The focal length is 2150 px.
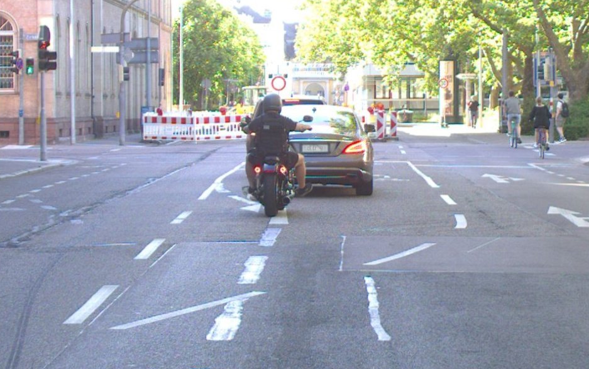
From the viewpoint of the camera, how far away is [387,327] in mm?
14572

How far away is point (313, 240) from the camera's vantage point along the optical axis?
75.8 ft

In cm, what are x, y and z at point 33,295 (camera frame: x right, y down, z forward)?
(-208, 87, 1724)

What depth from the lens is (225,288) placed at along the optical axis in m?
17.5

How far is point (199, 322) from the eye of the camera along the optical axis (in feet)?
49.0

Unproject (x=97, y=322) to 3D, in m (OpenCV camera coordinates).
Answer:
(-1.36, 0.94, 14.91)

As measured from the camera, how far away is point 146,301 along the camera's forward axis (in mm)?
16486

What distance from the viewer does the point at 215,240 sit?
23.4m

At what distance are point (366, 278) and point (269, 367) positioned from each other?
6068 millimetres

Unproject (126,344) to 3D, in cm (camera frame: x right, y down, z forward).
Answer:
(-106, 100, 1361)

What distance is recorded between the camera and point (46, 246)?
2337 centimetres

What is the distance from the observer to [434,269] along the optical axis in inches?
757

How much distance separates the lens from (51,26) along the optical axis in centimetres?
7448

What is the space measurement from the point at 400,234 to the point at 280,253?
3.16m

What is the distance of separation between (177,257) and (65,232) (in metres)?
5.19
